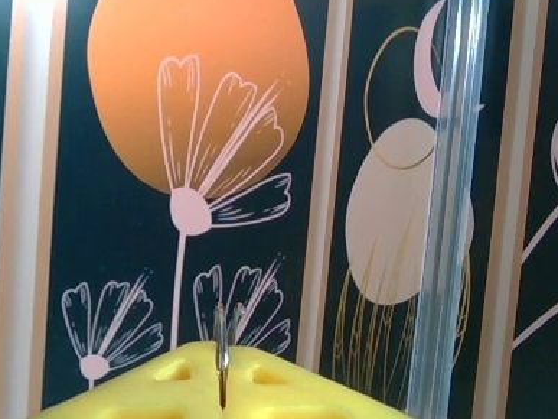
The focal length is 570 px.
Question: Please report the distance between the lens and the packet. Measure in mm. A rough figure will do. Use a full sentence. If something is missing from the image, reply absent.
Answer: absent

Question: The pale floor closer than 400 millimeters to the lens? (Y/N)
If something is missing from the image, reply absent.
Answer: absent

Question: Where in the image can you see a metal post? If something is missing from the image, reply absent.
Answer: (457, 106)

